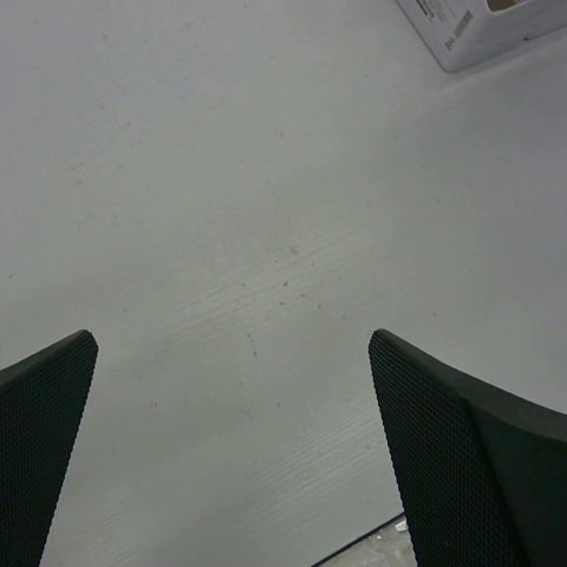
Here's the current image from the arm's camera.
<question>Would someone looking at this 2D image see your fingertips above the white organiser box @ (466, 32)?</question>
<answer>No.</answer>
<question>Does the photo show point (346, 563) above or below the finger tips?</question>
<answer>Point (346, 563) appears below the finger tips in the photo.</answer>
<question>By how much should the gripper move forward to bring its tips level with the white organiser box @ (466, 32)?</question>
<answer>The white organiser box @ (466, 32) is 33.4 centimeters ahead.</answer>
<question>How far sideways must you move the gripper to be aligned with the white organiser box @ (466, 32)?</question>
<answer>Roughly 19.1 centimeters to the right.</answer>
